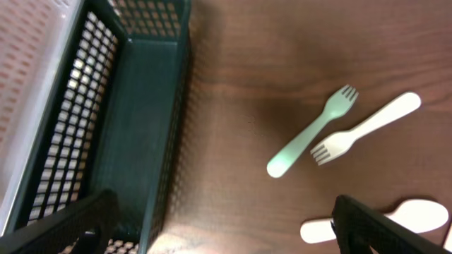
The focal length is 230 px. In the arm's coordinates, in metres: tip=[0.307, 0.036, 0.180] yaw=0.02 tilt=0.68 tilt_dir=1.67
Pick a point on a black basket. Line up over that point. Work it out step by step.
Black basket: pixel (104, 144)
Going straight down, the gripper lands at: (234, 192)
Offset right in the image ≈ -0.170 m
Offset up in the image ≈ 0.058 m
Image right, in the arm's axes = (cos(yaw), sin(yaw)) = (cos(0.02), sin(0.02)) = (1.000, 0.020)
Image up, in the arm's axes = (-sin(yaw), cos(yaw)) = (-0.020, 1.000)
Move = offset right × image right + offset up × image up = -0.170 × (1.000, 0.020) + 0.058 × (-0.020, 1.000) = (-0.171, 0.055) m
Goal = tip + move = (0.307, 0.036) + (-0.171, 0.055) = (0.136, 0.091) m
Distance to move = √((-0.171)² + 0.055²) = 0.180 m
Already lined up (within 0.02 m)? 0.180 ≥ 0.02, so no
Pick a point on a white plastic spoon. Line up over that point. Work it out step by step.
White plastic spoon: pixel (419, 214)
Going straight down, the gripper lands at: (234, 192)
Offset right in the image ≈ 0.209 m
Offset up in the image ≈ -0.023 m
Image right, in the arm's axes = (cos(yaw), sin(yaw)) = (cos(0.02), sin(0.02)) = (1.000, 0.020)
Image up, in the arm's axes = (-sin(yaw), cos(yaw)) = (-0.020, 1.000)
Move = offset right × image right + offset up × image up = 0.209 × (1.000, 0.020) + (-0.023) × (-0.020, 1.000) = (0.209, -0.019) m
Goal = tip + move = (0.307, 0.036) + (0.209, -0.019) = (0.516, 0.017) m
Distance to move = √(0.209² + (-0.019)²) = 0.210 m
Already lined up (within 0.02 m)? 0.210 ≥ 0.02, so no
